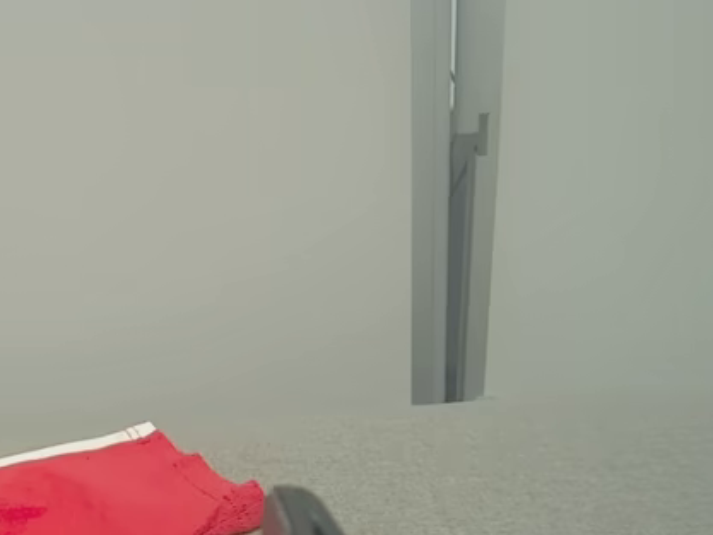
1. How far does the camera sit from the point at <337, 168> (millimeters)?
approx. 795 millimeters
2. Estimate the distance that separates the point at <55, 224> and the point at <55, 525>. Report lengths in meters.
approx. 0.45 meters
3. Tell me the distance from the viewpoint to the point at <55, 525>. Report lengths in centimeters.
approx. 36 centimeters
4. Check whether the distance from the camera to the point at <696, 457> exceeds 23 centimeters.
yes
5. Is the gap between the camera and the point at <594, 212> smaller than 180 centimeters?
yes
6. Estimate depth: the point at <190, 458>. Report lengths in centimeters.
approx. 45 centimeters
